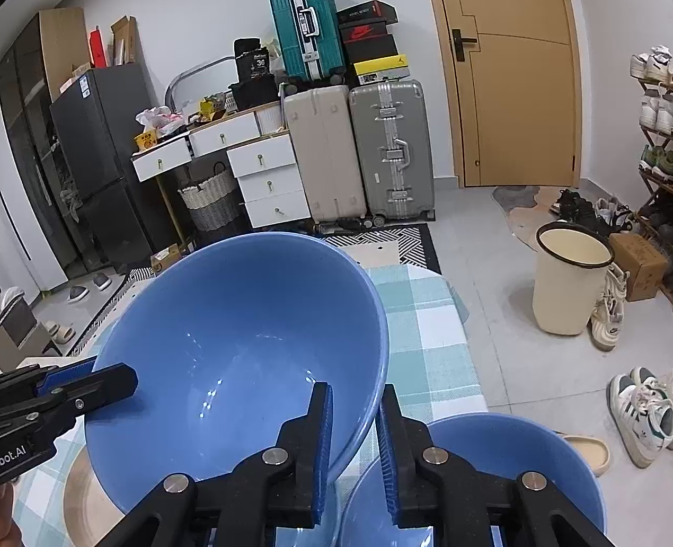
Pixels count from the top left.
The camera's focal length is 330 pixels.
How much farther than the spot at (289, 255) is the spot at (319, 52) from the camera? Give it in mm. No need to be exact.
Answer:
The depth of the spot at (319, 52) minus the depth of the spot at (289, 255) comes out to 1087 millimeters.
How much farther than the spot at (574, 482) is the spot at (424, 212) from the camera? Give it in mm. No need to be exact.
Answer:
The depth of the spot at (424, 212) minus the depth of the spot at (574, 482) comes out to 1512 millimeters.
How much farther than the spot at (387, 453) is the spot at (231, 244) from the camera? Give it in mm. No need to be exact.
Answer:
The depth of the spot at (231, 244) minus the depth of the spot at (387, 453) comes out to 121 millimeters.
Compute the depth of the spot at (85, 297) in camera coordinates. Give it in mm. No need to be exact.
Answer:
The image puts the spot at (85, 297) at a depth of 1943 millimeters.
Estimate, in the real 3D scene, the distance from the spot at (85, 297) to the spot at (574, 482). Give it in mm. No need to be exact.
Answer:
Measured in 3D, the distance from the spot at (85, 297) to the spot at (574, 482) is 2769 millimeters.
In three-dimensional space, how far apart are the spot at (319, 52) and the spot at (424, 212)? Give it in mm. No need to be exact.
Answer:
The distance separating the spot at (319, 52) and the spot at (424, 212) is roughly 984 millimeters.
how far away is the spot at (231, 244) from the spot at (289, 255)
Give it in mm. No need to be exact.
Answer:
Going straight from the spot at (289, 255) to the spot at (231, 244) covers 41 millimeters.
